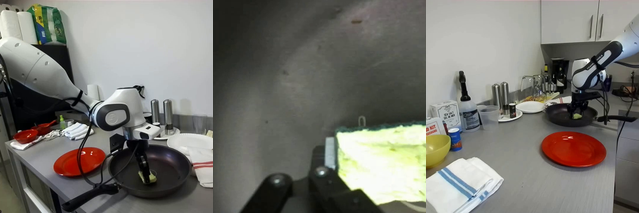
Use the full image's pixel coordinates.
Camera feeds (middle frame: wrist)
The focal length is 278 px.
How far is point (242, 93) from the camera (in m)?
0.166
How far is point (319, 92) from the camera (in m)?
0.165
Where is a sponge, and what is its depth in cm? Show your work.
Location: (394, 166)
Endpoints: (392, 125), (396, 200)
Span in the image = √((396 − 392)² + (200 − 125)²) = 75 px
Physical span ≈ 4.5 cm
Distance from the camera = focal length × physical span ÷ span in the image = 278 × 4.5 ÷ 75 = 16.7 cm
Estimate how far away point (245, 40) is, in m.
0.145
